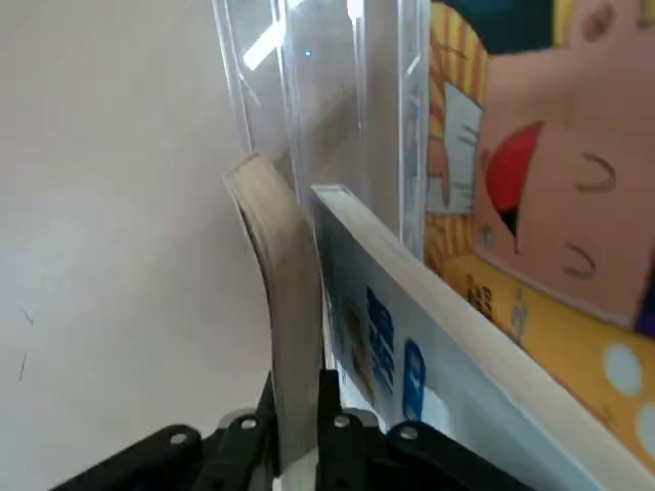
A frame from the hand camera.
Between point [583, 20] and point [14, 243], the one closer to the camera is point [583, 20].
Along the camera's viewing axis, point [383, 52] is 31.0 cm out.
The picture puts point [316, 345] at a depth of 13.1 cm.
